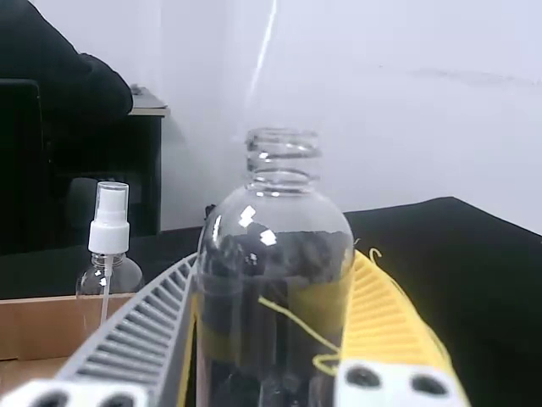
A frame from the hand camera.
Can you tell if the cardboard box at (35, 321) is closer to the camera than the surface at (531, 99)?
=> Yes
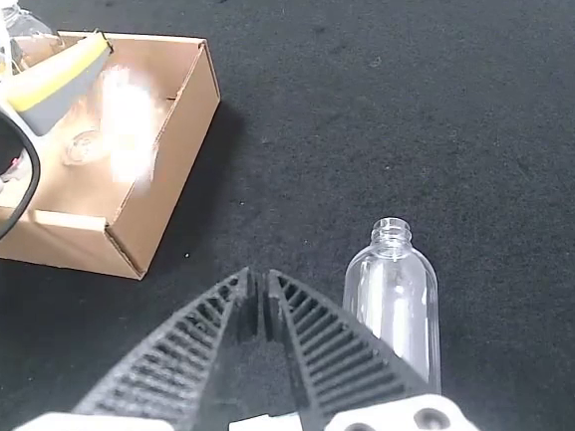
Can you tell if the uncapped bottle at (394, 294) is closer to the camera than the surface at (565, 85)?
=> Yes
